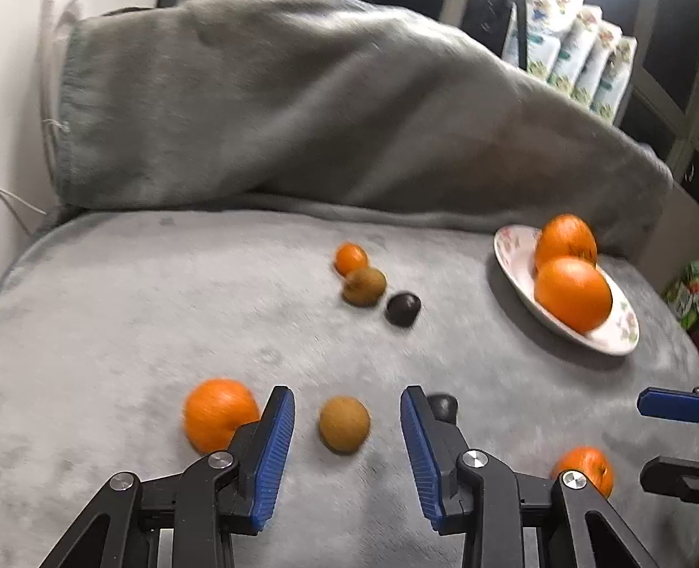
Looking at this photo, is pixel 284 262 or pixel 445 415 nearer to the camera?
pixel 445 415

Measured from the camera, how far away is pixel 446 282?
27.8 centimetres

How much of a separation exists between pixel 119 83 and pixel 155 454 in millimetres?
284

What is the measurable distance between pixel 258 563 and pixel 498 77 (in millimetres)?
394

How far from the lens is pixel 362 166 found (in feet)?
1.03

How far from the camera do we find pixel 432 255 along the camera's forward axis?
30.5cm

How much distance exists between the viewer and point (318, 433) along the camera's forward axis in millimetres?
158

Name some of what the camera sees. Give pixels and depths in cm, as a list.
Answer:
- dark fruit (442, 406): 16.4 cm

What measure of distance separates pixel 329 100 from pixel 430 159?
0.12 metres

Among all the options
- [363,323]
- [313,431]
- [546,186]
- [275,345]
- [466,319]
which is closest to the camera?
[313,431]

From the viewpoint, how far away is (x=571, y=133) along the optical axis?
0.30 meters

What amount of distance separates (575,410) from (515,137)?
0.26 m

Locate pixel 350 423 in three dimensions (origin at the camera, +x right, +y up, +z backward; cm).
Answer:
(0.1, -6.5, -14.9)

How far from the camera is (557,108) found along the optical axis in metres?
0.28

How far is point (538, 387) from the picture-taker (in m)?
0.21

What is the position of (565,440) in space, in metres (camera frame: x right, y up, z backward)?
(0.143, -0.100, -0.173)

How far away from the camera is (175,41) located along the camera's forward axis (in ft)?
0.65
